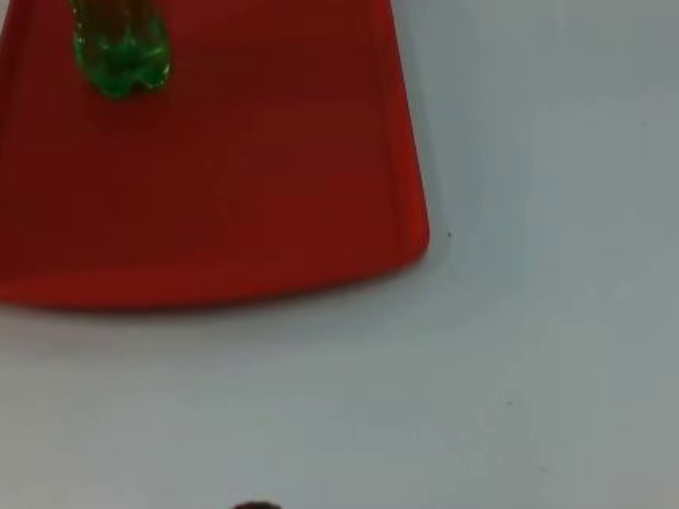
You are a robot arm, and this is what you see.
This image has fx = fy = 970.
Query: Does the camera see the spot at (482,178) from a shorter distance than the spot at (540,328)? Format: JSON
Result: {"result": false}
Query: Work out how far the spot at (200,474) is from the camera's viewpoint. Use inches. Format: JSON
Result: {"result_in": 17.1}
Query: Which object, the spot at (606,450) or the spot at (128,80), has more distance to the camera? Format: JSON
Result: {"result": "spot at (128,80)"}
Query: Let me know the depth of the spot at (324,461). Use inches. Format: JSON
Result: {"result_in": 17.2}
